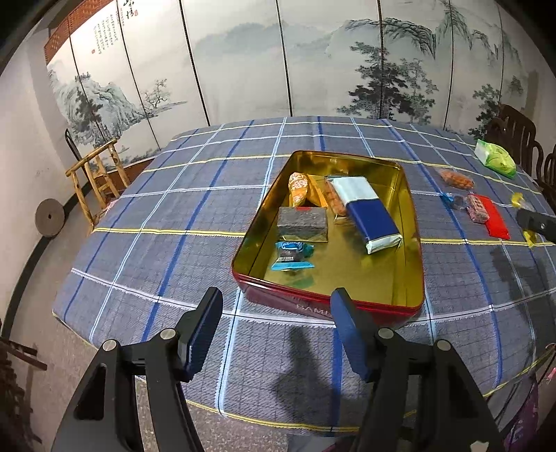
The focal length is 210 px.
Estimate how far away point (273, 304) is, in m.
0.203
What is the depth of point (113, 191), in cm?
100.5
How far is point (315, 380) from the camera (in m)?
0.156
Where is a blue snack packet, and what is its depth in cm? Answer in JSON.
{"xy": [292, 253], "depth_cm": 22.1}
